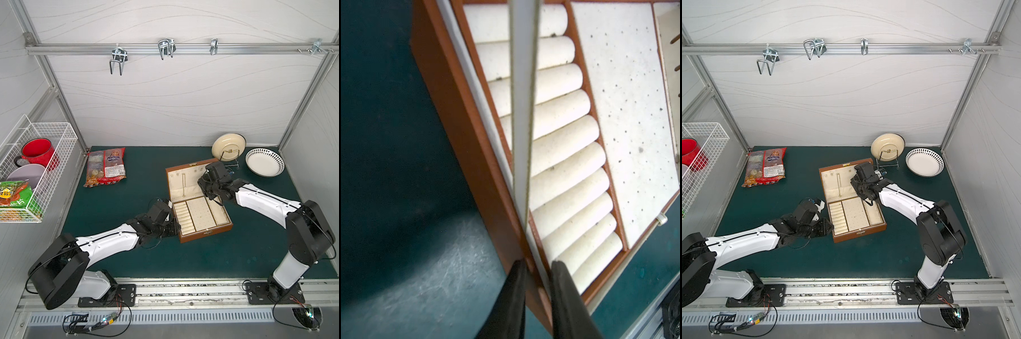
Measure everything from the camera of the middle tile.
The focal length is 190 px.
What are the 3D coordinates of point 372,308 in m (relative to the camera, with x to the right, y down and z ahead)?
(-0.072, 0.070, 0.116)

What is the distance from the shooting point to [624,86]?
0.406 ft

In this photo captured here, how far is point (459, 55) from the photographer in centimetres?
7.3

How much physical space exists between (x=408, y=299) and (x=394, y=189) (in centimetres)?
6.0

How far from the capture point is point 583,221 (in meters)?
0.109

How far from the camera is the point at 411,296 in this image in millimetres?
123

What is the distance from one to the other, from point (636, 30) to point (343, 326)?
248mm

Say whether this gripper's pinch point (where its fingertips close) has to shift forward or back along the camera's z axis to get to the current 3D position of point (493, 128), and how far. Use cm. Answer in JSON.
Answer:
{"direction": "back", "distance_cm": 1.9}

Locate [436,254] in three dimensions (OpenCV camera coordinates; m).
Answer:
(-0.044, 0.049, 0.127)

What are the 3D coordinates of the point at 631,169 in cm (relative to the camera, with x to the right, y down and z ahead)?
(9.1, 0.0, 12.9)

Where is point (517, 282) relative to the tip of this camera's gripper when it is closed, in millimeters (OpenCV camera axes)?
(-12, -5, -16)

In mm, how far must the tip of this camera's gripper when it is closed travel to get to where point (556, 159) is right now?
55

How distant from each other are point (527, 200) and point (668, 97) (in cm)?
18.6

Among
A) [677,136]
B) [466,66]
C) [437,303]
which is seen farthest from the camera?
[677,136]

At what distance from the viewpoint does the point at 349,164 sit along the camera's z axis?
11.0 cm

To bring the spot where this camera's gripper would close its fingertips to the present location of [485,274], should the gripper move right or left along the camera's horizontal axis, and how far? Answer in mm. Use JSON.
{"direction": "left", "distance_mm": 32}

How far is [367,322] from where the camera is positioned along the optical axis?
11.5cm

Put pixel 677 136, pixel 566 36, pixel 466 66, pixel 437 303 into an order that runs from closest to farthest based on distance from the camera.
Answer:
pixel 466 66
pixel 566 36
pixel 437 303
pixel 677 136

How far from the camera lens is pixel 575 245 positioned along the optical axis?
0.351ft

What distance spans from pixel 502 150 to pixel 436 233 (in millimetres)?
78

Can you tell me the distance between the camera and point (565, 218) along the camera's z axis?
0.336 ft

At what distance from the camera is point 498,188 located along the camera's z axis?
82mm

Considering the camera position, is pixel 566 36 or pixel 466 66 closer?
pixel 466 66

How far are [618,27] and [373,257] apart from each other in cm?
19.9

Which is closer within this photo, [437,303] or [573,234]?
[573,234]

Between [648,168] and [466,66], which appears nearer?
[466,66]

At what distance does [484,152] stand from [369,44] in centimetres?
8.9
